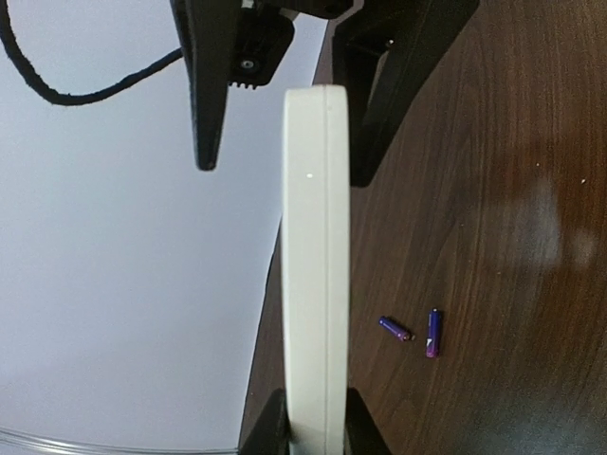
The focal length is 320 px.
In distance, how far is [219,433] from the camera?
69.3 centimetres

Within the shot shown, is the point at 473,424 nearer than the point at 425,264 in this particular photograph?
Yes

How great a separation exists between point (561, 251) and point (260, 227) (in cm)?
57.4

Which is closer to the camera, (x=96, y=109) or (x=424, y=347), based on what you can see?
(x=424, y=347)

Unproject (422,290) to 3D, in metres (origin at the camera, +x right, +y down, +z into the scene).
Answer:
(0.108, 0.052, 0.297)

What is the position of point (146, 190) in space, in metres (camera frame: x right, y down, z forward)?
(-0.325, -0.092, 0.568)

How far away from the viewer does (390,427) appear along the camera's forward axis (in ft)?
0.947

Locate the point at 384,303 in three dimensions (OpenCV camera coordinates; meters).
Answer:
(0.080, 0.074, 0.341)

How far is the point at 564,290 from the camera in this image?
17.3 cm

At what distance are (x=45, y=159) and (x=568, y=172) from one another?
2.544 ft

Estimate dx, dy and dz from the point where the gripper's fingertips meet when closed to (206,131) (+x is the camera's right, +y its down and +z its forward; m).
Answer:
(-0.035, -0.087, 0.002)

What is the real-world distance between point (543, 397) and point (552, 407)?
0.40 inches

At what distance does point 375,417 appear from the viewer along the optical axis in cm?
31.1

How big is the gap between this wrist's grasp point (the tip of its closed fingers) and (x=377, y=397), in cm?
26.4

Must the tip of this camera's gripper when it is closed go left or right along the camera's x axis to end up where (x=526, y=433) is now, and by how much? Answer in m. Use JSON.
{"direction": "right", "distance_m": 0.157}

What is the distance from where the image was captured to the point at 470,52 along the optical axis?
0.900 feet

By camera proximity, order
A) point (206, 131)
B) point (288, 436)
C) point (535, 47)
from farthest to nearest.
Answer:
point (535, 47) → point (206, 131) → point (288, 436)

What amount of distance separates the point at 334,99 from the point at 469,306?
9.34 inches

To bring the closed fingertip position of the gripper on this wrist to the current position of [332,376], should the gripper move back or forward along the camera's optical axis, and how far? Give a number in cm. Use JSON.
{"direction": "back", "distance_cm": 2.1}

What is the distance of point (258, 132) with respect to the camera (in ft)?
2.127

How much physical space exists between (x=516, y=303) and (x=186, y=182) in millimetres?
589

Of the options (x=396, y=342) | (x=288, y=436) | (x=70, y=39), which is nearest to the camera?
(x=288, y=436)

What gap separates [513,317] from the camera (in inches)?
8.11

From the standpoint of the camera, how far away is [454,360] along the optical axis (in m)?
0.245

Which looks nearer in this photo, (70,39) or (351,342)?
(351,342)

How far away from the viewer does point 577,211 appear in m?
0.173

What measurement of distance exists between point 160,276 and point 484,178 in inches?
23.34
